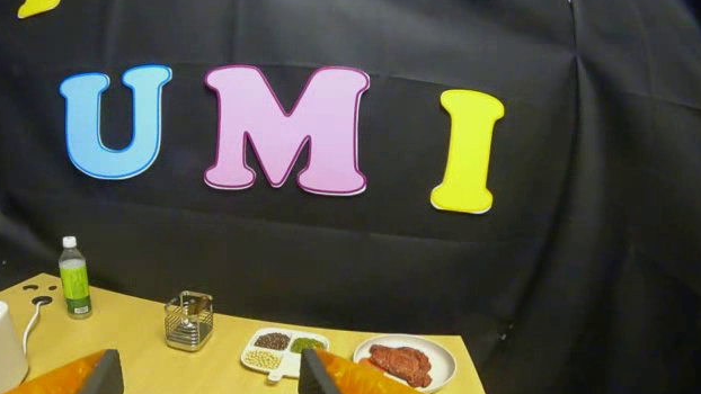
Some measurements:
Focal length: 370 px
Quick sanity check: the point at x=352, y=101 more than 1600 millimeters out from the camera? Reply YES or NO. NO.
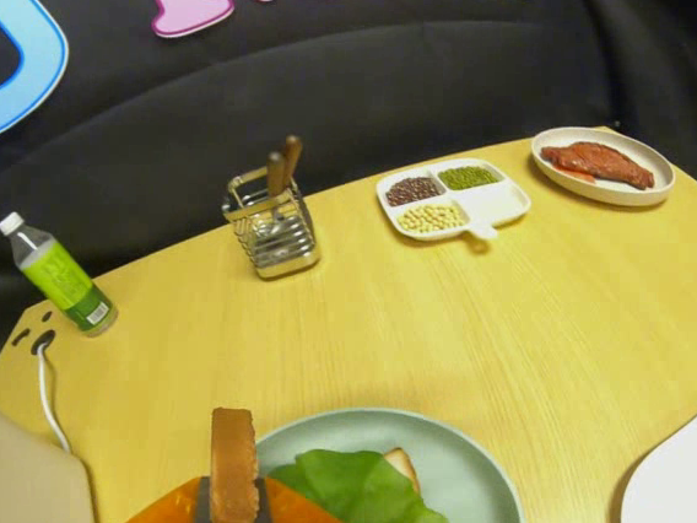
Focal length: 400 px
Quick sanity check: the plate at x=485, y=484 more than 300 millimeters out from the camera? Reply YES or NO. NO.
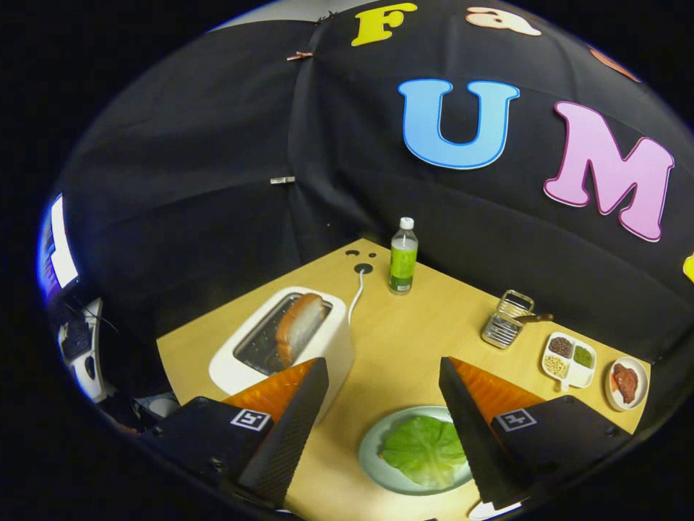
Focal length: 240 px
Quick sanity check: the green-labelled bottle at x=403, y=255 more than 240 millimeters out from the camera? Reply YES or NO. YES.
